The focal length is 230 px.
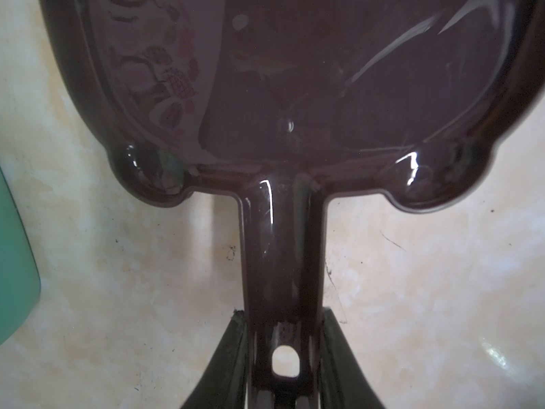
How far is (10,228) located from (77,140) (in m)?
0.076

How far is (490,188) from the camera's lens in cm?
10.7

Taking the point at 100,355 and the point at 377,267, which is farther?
the point at 100,355

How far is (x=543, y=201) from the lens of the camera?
10.6 cm

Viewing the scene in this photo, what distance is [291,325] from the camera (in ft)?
0.267

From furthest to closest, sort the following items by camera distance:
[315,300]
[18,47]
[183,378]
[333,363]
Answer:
[183,378], [18,47], [315,300], [333,363]

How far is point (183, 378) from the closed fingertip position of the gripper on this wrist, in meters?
0.143

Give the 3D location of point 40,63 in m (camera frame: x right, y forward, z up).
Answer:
(-0.117, 0.116, 0.067)

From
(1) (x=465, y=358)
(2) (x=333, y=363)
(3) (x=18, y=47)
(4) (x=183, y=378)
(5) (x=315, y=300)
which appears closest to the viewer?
(2) (x=333, y=363)

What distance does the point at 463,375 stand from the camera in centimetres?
14.9

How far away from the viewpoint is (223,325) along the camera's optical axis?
16.2 cm

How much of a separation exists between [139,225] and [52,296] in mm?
101

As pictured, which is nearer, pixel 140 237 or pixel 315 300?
pixel 315 300

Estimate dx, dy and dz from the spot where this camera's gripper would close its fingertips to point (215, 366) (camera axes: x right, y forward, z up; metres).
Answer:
(-0.016, -0.035, 0.009)

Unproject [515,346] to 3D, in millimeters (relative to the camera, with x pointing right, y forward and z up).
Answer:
(147, 137, -80)

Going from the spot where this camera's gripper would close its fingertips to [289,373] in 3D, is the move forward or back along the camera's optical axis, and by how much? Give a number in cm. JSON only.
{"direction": "back", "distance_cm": 3.2}

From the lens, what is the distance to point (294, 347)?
72 mm

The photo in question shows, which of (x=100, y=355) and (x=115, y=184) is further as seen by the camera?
(x=100, y=355)

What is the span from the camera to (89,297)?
17.0 cm

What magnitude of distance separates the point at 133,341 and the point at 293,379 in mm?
172

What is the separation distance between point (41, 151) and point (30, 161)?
0.035 ft

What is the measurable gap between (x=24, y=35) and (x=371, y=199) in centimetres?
18.8

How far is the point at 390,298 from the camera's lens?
13.6 centimetres

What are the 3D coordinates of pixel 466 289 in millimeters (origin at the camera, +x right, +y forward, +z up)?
(110, 128, -45)

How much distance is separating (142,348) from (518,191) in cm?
25.5

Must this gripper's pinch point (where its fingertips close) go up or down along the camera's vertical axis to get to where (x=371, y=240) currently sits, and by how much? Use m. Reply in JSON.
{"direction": "up", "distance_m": 0.030}

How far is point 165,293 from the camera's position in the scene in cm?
15.9
